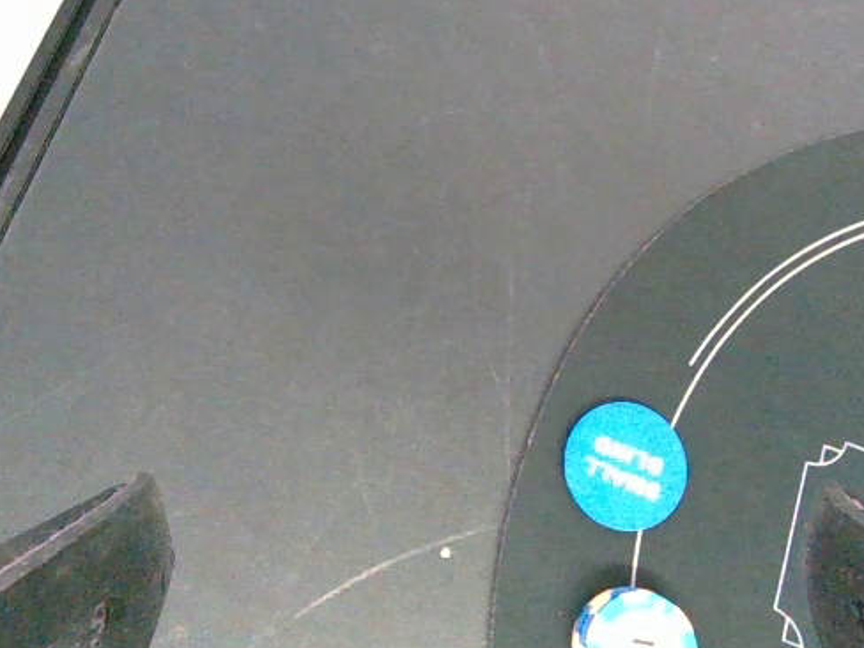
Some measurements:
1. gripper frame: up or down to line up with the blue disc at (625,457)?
In the gripper's frame, pointing straight at the blue disc at (625,457) requires the gripper to move down.
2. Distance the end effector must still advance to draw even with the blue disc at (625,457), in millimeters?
Along the gripper's pointing direction, the blue disc at (625,457) lies ahead of the fingertips by 139 millimeters.
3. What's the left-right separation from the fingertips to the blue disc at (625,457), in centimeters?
The arm's lateral step to align the jaws with the blue disc at (625,457) is 5.1 centimeters right.
